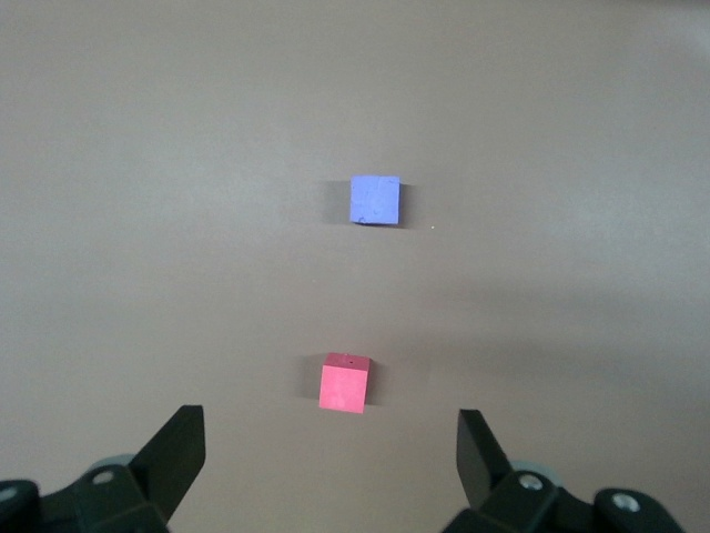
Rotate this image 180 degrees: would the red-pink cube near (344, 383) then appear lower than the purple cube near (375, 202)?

no

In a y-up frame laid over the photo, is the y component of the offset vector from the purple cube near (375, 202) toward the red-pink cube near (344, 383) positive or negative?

negative

